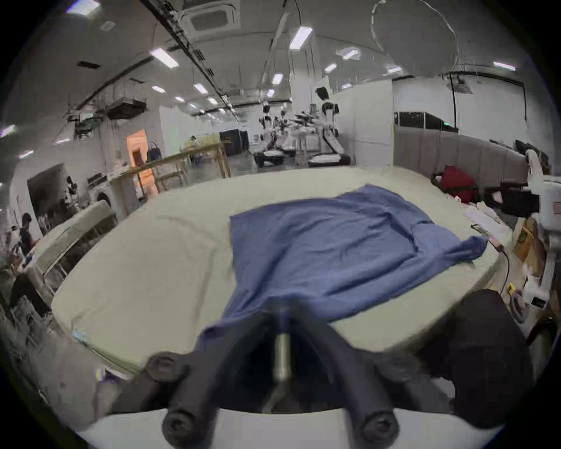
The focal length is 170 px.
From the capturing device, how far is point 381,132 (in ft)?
7.382

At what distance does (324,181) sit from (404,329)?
765mm

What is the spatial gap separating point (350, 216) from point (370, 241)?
0.116 meters

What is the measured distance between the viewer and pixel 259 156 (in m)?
3.580

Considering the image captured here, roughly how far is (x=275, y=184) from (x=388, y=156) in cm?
257.1

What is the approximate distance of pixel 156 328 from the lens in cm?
20.1

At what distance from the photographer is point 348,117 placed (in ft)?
9.500

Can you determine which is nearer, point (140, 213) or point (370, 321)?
point (370, 321)

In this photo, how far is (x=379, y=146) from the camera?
2427 millimetres

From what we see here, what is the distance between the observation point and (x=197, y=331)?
0.206 m

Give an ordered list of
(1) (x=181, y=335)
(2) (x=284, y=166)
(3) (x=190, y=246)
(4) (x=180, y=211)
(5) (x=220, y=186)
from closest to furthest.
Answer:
(1) (x=181, y=335) → (3) (x=190, y=246) → (4) (x=180, y=211) → (5) (x=220, y=186) → (2) (x=284, y=166)

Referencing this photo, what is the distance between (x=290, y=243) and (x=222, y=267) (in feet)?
0.526

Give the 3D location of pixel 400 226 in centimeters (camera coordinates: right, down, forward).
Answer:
(32.0, 0.4, 37.3)

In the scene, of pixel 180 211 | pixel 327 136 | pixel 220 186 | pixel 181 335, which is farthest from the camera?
pixel 327 136

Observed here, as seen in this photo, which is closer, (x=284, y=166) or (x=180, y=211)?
(x=180, y=211)

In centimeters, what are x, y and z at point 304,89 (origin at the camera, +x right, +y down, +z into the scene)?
(81.2, -469.2, 446.6)

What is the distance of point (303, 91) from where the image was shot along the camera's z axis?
14.784 feet

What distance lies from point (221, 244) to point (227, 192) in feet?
1.574

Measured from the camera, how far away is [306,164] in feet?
11.868

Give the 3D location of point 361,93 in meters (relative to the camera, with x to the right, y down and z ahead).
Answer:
(1.537, -2.498, 2.254)

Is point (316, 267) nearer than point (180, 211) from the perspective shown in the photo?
Yes

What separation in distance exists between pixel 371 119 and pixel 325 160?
1337 millimetres

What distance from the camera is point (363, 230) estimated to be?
0.386m
